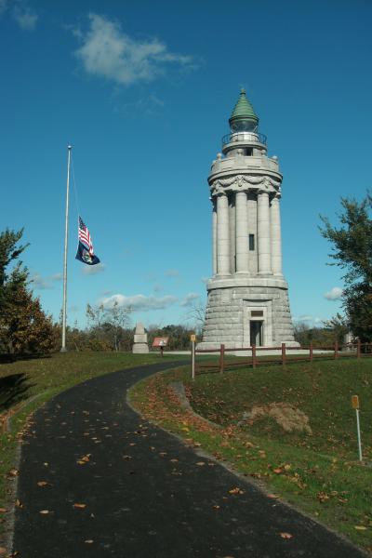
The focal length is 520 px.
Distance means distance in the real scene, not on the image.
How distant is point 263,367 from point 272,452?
16.4 m

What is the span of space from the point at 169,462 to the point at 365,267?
122 feet

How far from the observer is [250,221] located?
1900 inches

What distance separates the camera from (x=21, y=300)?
129 feet

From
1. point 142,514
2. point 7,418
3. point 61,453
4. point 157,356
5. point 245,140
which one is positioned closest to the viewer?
point 142,514

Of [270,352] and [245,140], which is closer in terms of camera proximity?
[270,352]

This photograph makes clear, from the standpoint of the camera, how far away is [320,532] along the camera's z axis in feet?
24.4

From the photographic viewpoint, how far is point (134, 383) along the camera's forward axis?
78.9 ft

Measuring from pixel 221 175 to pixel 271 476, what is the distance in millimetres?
40180

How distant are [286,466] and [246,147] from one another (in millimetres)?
42905

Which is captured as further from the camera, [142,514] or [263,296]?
[263,296]

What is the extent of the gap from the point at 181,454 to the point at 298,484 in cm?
313

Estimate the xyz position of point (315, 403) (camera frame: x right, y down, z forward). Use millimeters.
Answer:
(6198, 5932, 24625)

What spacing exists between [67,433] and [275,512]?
758 cm

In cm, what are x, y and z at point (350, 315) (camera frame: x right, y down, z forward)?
(1521, 340, 4775)

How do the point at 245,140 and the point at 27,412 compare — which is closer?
the point at 27,412

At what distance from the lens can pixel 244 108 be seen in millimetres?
51938

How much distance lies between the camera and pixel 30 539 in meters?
7.09

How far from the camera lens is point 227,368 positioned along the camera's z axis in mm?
29188

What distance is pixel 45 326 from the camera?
42406 mm

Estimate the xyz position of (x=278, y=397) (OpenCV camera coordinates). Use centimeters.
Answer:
(442, 566, 2459)

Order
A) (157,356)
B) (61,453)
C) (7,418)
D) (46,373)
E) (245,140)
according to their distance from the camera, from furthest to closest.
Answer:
(245,140) → (157,356) → (46,373) → (7,418) → (61,453)

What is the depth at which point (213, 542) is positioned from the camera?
706 cm
